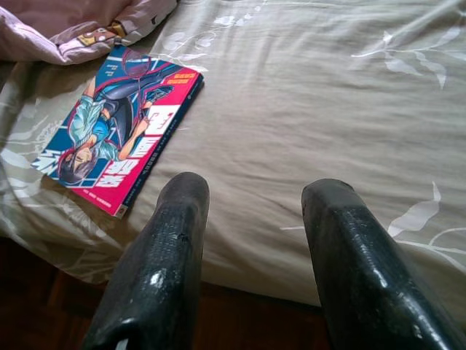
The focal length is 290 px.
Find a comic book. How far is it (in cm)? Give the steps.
Position in the image: (105, 147)
Endpoints: (75, 193), (157, 60)
Size in pixels = sqrt((157 - 75)^2 + (193 - 60)^2) = 156 px
Actual size: about 20.1 cm
Distance = focal length * actual size / size in pixels = 290 * 20.1 / 156 = 37.4 cm
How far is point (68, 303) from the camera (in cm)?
80.2
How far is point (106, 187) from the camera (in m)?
0.348
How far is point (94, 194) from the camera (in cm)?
34.9
